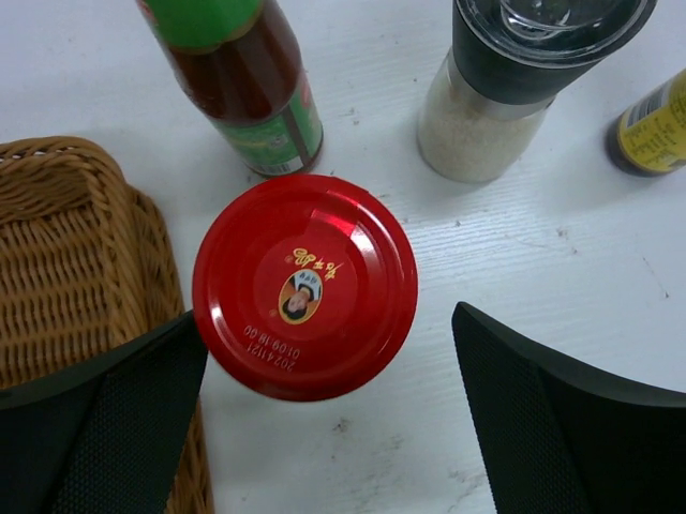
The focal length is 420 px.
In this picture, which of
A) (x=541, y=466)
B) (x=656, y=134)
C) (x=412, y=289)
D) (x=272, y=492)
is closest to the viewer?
(x=541, y=466)

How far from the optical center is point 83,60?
0.285 meters

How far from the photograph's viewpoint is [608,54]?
0.130 m

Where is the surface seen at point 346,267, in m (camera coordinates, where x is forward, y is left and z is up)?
(0.119, -0.001, -0.002)

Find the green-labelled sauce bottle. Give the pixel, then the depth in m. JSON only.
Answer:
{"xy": [252, 87], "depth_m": 0.160}

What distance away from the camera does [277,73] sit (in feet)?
0.534

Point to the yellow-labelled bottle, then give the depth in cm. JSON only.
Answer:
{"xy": [654, 134], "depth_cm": 21.2}

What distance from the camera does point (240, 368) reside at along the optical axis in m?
0.118

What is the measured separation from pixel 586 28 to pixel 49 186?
265 mm

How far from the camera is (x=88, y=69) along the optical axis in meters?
0.284

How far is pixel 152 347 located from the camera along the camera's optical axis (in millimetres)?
105

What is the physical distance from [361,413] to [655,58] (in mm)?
281

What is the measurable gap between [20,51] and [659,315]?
44.5cm

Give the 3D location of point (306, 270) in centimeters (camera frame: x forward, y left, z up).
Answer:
(12.0, 1.1, -0.3)

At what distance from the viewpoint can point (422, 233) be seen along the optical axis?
0.834ft

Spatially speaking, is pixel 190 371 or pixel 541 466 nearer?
pixel 541 466

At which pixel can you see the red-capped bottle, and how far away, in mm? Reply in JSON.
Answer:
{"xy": [304, 284], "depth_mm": 119}

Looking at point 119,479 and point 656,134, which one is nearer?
point 119,479

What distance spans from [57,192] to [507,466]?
26.6 cm

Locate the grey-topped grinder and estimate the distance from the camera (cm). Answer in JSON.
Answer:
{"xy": [504, 96], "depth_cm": 15.8}

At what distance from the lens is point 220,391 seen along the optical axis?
0.251 meters
